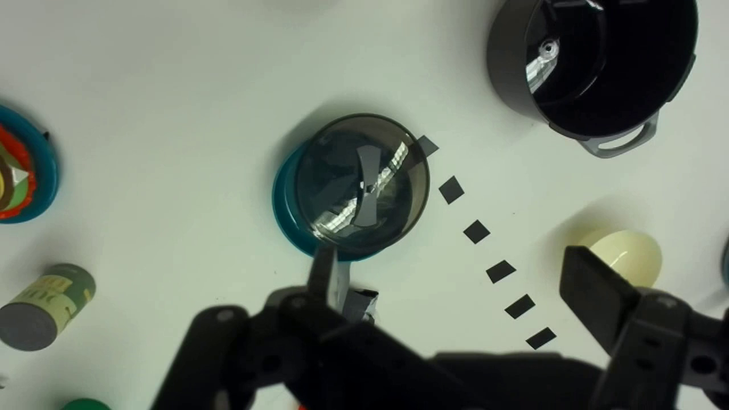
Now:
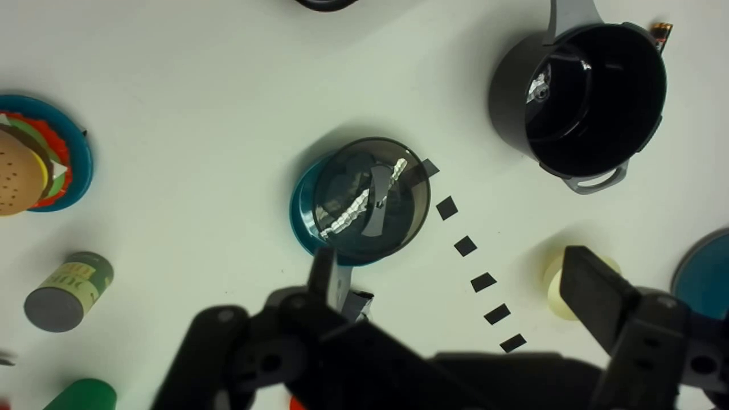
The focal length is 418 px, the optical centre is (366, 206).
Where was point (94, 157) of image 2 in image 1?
[60, 160]
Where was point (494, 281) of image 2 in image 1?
[513, 270]
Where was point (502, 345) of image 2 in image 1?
[529, 341]
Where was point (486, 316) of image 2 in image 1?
[508, 310]
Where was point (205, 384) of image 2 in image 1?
on the gripper
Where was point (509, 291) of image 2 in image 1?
[531, 280]
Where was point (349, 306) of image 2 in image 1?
[351, 306]
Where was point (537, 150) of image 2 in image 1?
[548, 112]
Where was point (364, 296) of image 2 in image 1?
[367, 295]
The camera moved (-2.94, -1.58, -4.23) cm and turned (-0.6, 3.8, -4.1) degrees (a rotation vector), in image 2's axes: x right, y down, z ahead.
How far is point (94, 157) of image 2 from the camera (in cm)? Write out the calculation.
Match in image 1: (60, 160)
Lens distortion: small
With the camera's turn undone = (60, 160) rotated by (0.6, -3.8, 4.1) degrees = (19, 129)
Parallax in x = 19 − 94 = -75 px
Pixels from centre = 19 − 366 = -347 px
Depth = (focal length × move right − pixels from centre × move ahead) ÷ parallax = (418 × (-2.94) − (-347) × (-4.23)) ÷ (-75) = (-1228.92 − 1467.81) ÷ (-75) = -2696.73 ÷ (-75) = 36.0 cm
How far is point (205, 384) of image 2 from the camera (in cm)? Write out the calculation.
Match in image 1: it moves with the camera, so can't triangulate
Estimated depth ≈ 8.5 cm
